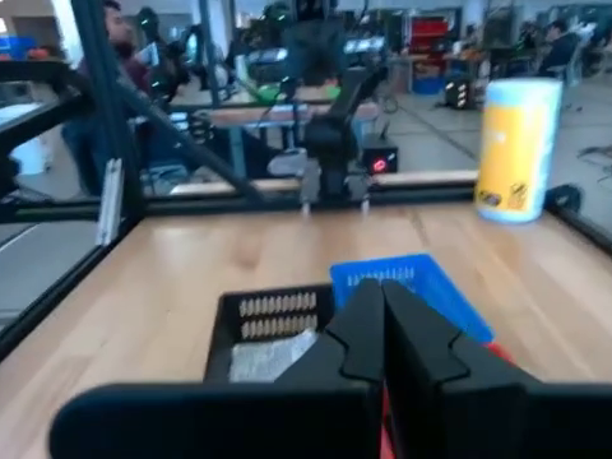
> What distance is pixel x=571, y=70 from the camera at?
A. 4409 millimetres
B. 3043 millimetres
A.
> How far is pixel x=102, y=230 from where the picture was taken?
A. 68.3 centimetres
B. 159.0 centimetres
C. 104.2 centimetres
A.
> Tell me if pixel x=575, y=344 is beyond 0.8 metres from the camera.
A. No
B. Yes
A.
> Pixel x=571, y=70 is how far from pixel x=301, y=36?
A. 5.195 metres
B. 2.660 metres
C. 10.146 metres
A.
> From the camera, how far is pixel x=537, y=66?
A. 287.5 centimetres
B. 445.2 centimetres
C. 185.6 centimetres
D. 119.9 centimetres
B.
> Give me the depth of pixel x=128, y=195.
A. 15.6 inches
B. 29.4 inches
B.
